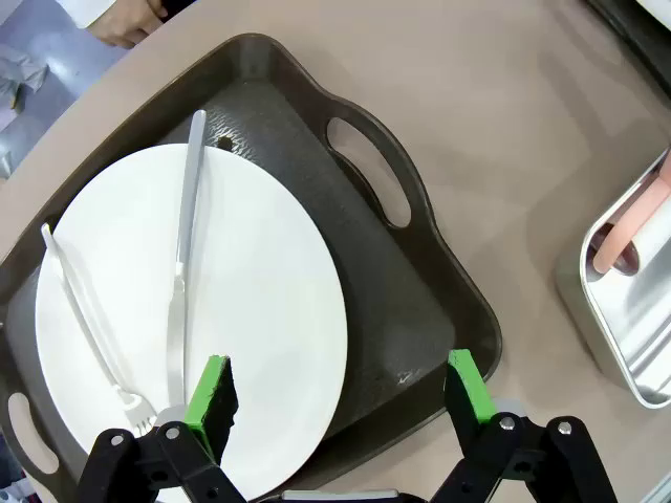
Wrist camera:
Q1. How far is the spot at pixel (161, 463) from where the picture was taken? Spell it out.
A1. Eight centimetres.

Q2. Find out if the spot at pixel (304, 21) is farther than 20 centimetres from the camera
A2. Yep.

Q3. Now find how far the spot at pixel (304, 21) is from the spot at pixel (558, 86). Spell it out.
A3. Twenty-one centimetres.

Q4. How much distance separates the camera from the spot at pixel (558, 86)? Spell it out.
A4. Twenty-four centimetres.

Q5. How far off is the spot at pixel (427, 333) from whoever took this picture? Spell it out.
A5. Twenty-three centimetres.

